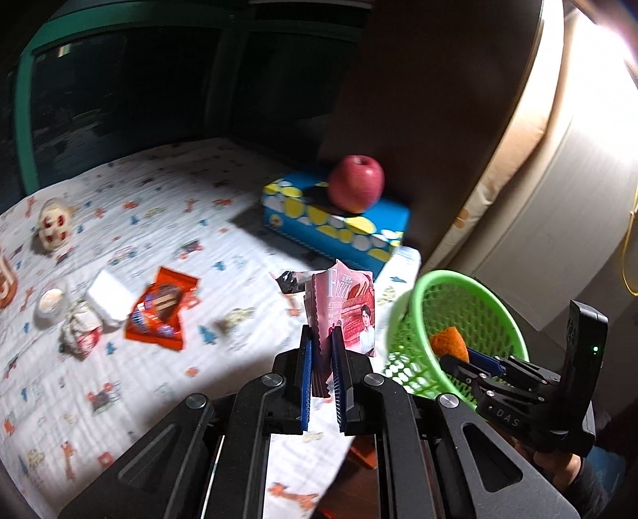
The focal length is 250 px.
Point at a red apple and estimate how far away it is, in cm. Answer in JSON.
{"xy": [356, 184], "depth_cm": 32.1}
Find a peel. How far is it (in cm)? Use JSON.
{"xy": [449, 339], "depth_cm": 21.2}
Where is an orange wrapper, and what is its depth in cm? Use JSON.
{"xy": [162, 310], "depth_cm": 25.0}
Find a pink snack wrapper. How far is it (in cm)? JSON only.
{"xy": [347, 308], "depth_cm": 14.4}
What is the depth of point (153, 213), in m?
0.382
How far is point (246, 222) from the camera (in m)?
0.429
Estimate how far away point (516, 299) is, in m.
0.604
